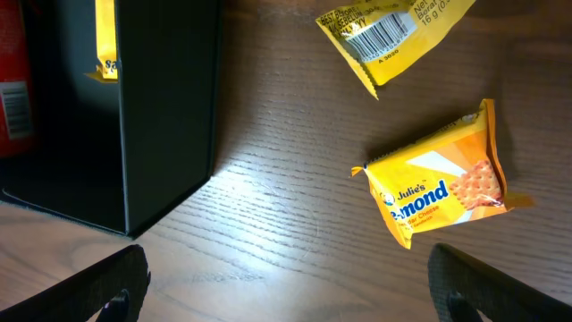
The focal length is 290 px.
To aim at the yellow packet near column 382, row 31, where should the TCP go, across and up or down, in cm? 4.2 cm to the right; 7.0 cm up.
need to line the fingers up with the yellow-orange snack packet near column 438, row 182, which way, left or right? Right.
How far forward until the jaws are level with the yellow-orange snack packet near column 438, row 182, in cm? Approx. 5.9 cm.
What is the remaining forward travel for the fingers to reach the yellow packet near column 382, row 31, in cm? Approx. 6.5 cm.
